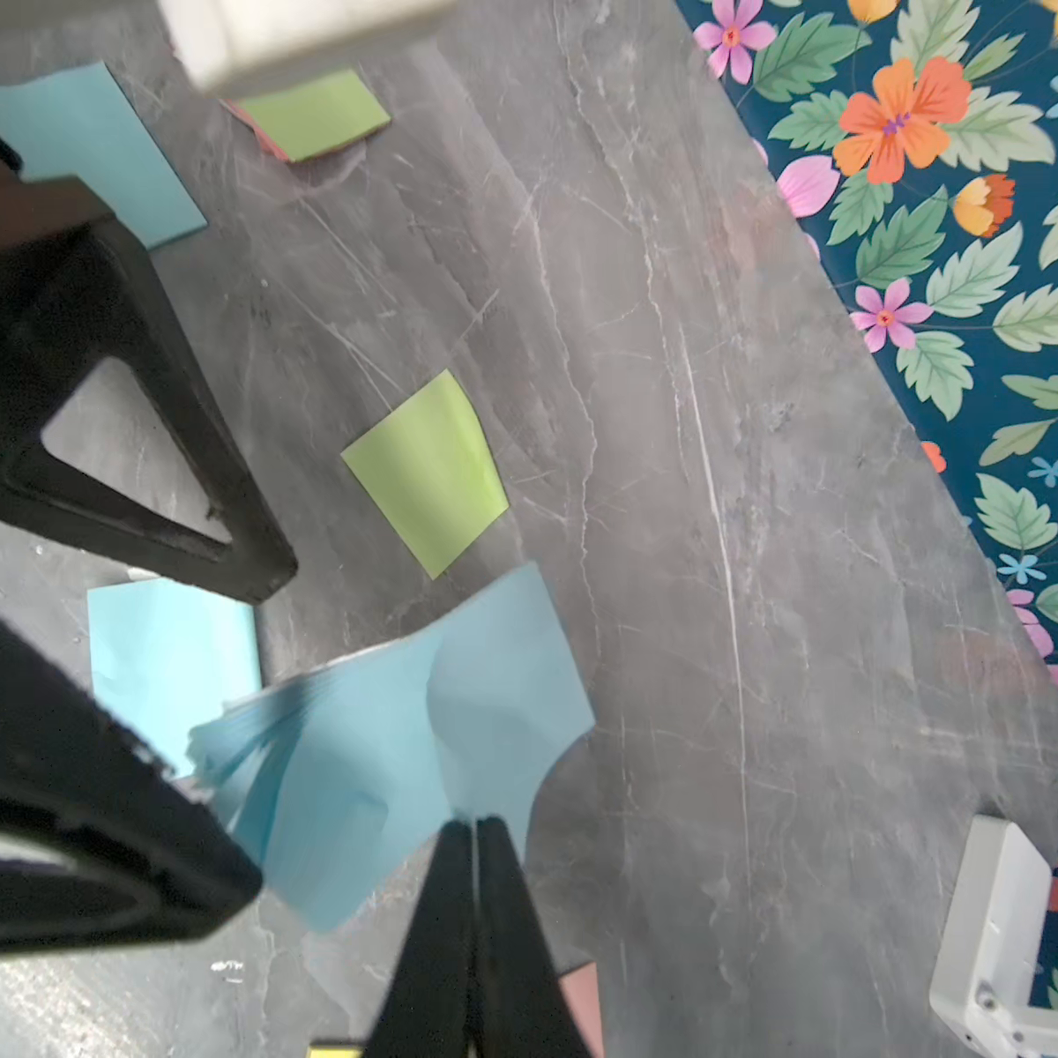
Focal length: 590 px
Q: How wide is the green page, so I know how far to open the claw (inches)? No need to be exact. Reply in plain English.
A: The estimated width of the green page is 3 in.
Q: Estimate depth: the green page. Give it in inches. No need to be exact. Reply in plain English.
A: Relative to the camera, the green page sits at a depth of 12 in.
